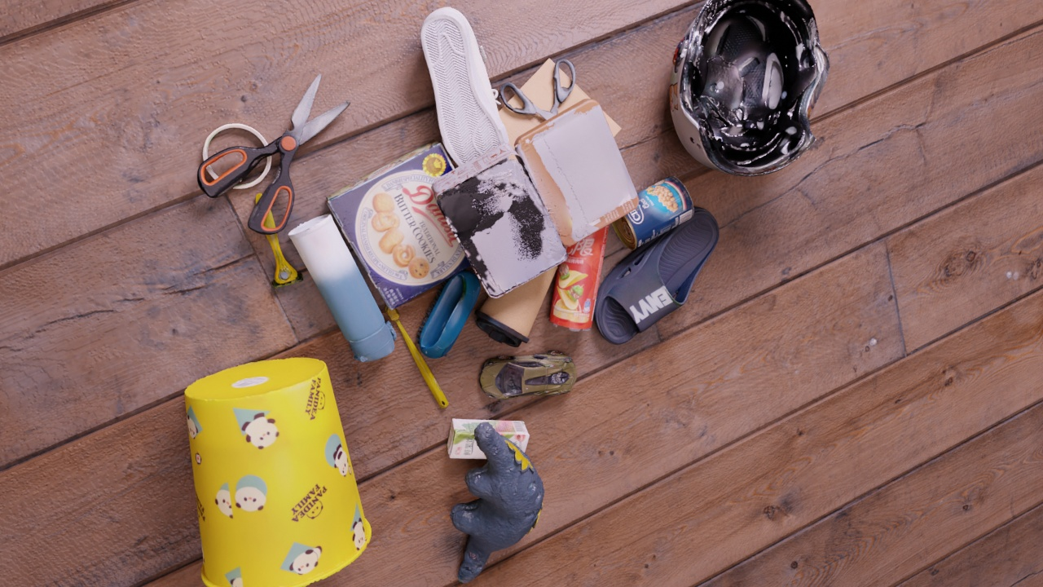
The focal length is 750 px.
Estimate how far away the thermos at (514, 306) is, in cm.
113.0
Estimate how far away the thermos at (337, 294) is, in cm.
106.3
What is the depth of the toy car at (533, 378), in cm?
119.0
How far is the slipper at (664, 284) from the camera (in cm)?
119.0
